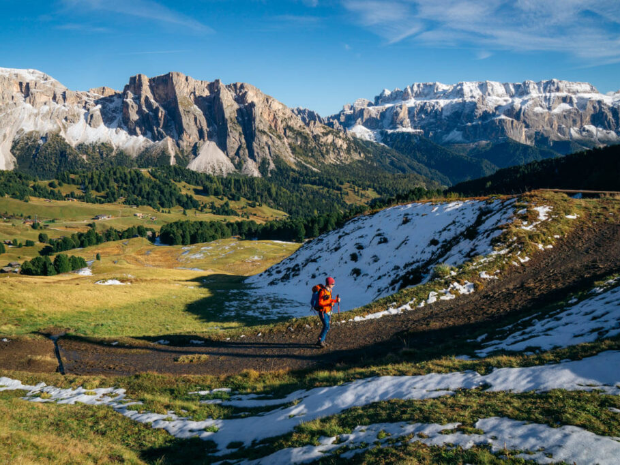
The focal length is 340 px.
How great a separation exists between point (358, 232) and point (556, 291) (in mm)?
31647

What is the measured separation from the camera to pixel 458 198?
48645mm

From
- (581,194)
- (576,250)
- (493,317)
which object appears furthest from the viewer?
(581,194)

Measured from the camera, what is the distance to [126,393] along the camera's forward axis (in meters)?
14.3

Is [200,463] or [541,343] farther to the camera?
[541,343]

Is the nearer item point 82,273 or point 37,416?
point 37,416

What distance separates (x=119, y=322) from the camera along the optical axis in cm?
3188

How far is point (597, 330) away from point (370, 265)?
29.7 meters

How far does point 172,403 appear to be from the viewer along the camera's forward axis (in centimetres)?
1291

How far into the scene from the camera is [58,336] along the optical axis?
25.8 m

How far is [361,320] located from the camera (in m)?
23.0

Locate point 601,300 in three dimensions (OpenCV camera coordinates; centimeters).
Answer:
(1277, 299, 1527)

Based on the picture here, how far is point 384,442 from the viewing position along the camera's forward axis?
7710 mm

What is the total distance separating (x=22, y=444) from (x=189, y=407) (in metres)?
5.41

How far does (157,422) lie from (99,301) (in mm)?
32538

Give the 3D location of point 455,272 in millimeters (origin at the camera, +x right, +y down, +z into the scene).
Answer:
(11198, 3098, 26452)

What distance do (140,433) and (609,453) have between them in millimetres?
12008

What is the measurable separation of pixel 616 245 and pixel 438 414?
24237 millimetres

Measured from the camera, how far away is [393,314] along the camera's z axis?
2306 cm

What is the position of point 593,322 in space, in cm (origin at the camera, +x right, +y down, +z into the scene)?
(1095, 349, 1349)

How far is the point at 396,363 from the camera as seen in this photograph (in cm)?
1450

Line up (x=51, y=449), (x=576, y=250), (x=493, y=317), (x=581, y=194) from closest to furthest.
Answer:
(x=51, y=449) < (x=493, y=317) < (x=576, y=250) < (x=581, y=194)

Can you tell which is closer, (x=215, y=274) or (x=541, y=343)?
(x=541, y=343)
